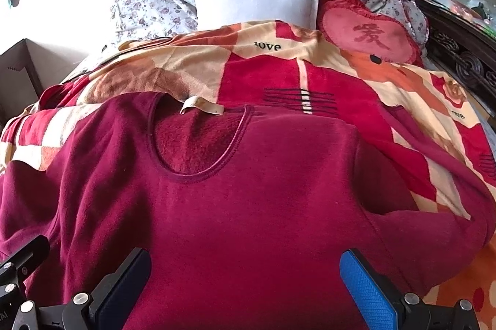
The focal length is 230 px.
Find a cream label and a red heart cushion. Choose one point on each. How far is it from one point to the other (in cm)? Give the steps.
Cream label: pixel (200, 106), depth ~ 22.1 cm
Red heart cushion: pixel (368, 36), depth ~ 52.0 cm
Offset in the image plane ~ 59.8 cm
Depth offset = 52.0 - 22.1 = 29.9 cm
Total distance = sqrt(offset in the image plane**2 + depth offset**2) = sqrt(59.8**2 + 29.9**2) = 66.9 cm
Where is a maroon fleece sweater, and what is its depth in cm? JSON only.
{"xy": [259, 219], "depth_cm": 16.9}
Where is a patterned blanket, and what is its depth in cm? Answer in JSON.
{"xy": [259, 72], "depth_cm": 33.9}
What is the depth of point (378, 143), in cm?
21.8
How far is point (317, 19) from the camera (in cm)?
57.3
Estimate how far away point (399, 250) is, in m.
0.119
